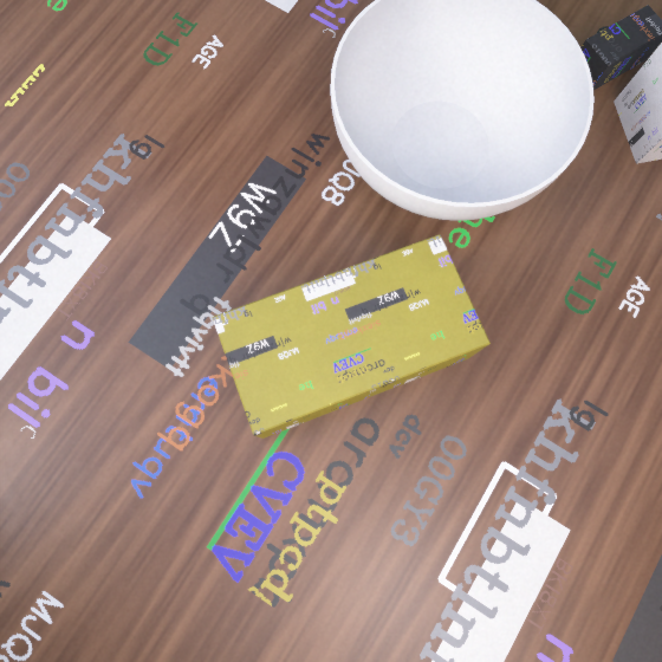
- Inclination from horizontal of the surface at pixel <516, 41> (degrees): 66°
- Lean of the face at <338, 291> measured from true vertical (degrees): 90°
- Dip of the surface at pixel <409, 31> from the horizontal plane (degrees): 62°
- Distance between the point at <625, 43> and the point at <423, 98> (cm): 13 centimeters
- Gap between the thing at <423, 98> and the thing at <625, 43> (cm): 4 centimeters
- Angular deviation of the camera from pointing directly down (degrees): 13°
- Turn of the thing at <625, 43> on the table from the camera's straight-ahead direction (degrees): 54°
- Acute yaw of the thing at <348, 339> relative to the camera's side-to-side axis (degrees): 21°
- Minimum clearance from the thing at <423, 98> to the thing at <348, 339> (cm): 1 centimeter
